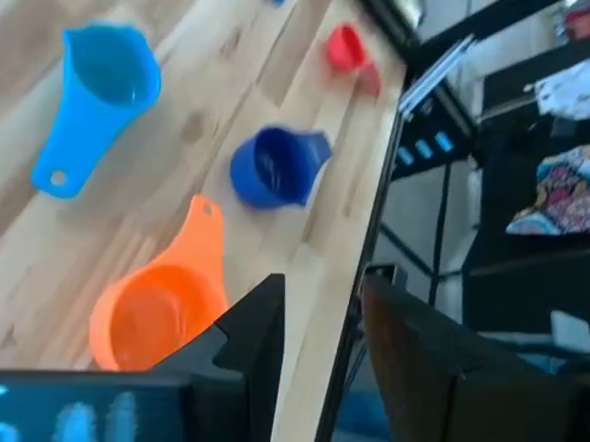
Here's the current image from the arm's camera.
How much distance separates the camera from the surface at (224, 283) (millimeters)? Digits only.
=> 351
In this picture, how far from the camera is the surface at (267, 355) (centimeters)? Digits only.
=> 7.2
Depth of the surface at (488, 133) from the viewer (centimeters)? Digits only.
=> 77.6
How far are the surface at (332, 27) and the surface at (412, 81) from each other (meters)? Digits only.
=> 0.199
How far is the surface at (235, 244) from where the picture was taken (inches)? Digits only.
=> 14.5
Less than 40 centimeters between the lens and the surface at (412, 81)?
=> no
